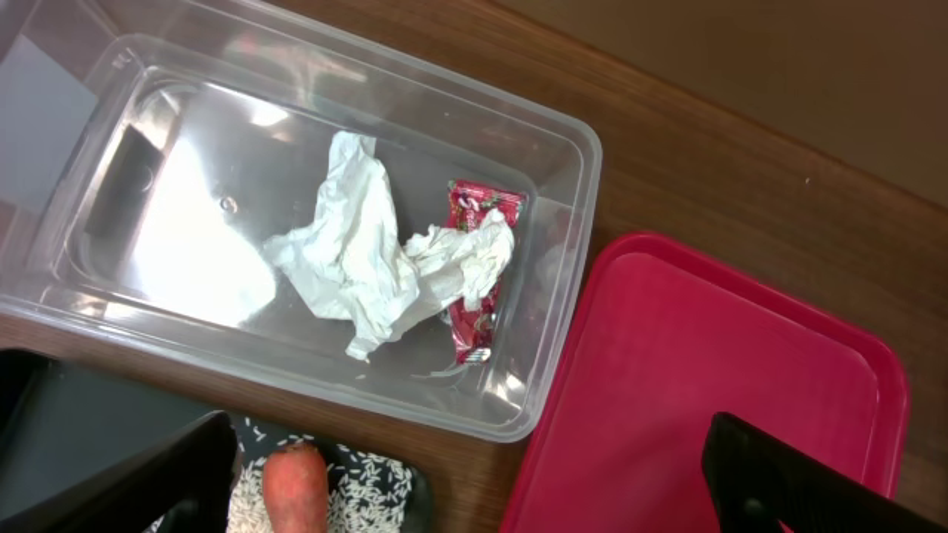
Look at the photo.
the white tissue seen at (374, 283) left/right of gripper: left
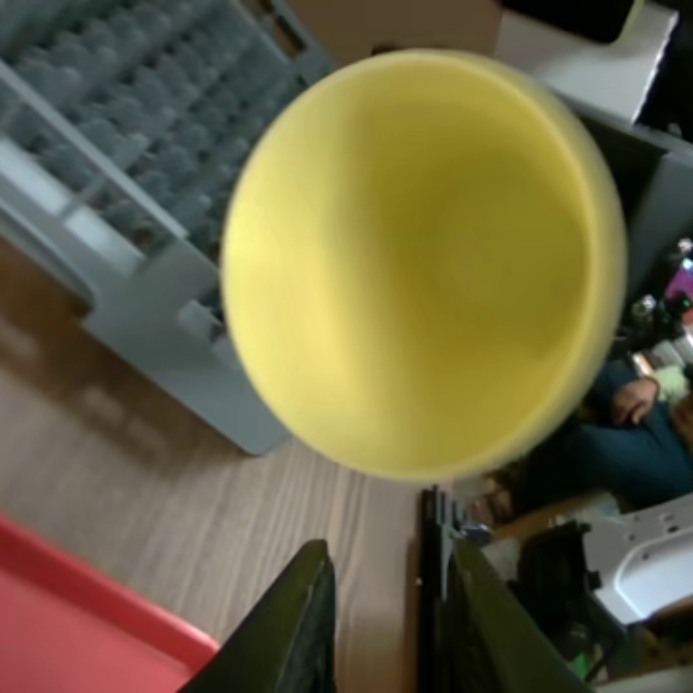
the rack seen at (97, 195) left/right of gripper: left
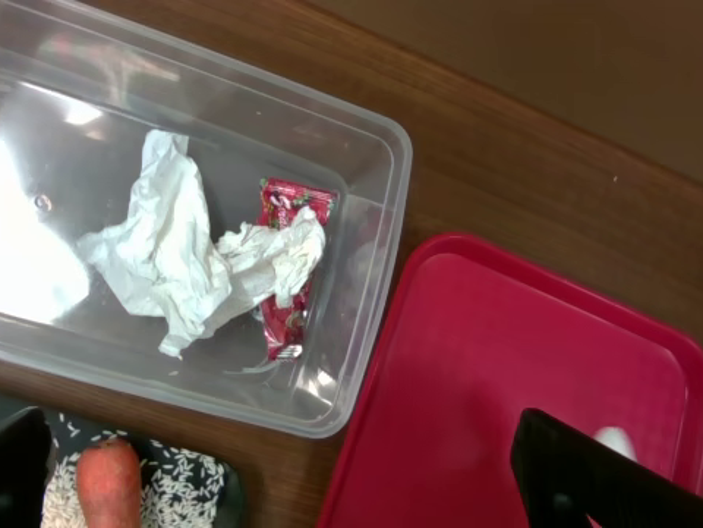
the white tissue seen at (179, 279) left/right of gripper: left
